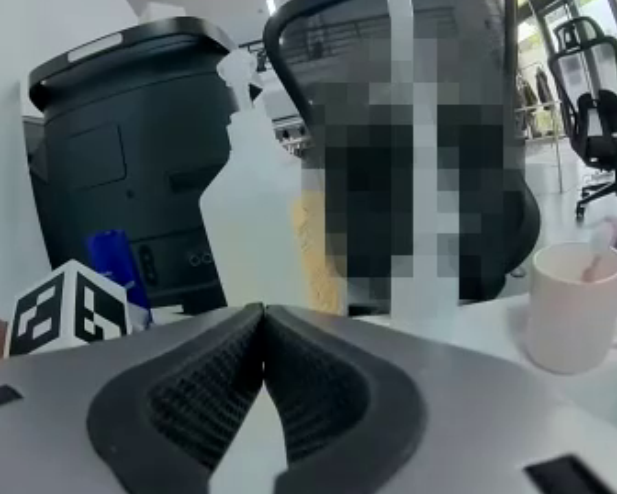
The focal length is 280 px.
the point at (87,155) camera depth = 46 cm.
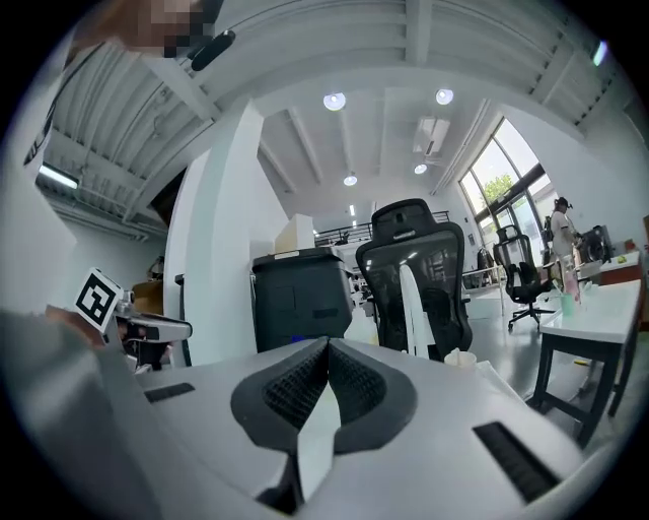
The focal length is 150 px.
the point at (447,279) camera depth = 61 cm.
